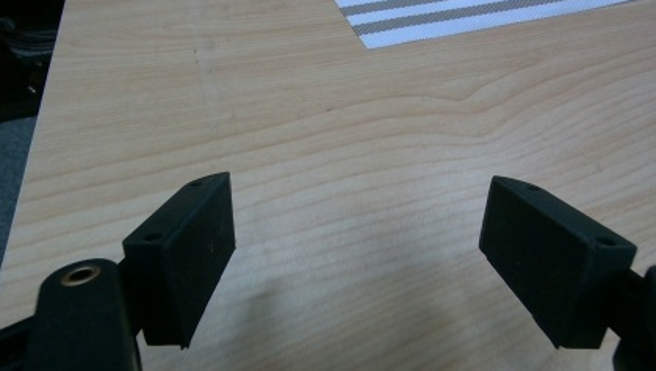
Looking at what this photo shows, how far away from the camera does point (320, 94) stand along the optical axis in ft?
0.56

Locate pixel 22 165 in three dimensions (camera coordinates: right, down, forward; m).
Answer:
(-0.788, -0.053, 0.862)

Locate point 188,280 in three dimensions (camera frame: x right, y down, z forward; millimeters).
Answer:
(-29, 20, 71)

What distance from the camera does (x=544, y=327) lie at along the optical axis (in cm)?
7.7

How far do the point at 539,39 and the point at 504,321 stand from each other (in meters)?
0.17

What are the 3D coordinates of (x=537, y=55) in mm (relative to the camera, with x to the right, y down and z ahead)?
(120, -75, 193)

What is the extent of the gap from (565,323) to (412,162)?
8.8 cm

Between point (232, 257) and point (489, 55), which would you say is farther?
point (489, 55)

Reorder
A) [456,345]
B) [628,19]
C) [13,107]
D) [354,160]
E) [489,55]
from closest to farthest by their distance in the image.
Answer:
[456,345] < [354,160] < [489,55] < [628,19] < [13,107]

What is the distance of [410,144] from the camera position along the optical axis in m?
0.15

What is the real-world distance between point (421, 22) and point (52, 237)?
22.0 cm

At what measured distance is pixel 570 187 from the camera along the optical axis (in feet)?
0.46

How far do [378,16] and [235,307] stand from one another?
19.0 centimetres

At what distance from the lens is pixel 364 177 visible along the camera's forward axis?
0.14m

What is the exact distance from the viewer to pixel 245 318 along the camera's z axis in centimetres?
11.1

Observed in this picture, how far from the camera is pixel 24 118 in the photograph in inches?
37.34

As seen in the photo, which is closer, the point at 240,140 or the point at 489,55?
the point at 240,140

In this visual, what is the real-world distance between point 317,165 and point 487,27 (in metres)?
0.15

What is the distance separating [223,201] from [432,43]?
0.545 ft

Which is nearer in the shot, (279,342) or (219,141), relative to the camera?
(279,342)

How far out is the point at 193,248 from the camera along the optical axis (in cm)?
7.4

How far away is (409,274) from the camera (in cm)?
12.0

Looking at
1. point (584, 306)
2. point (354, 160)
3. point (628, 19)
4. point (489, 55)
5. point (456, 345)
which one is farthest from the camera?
point (628, 19)
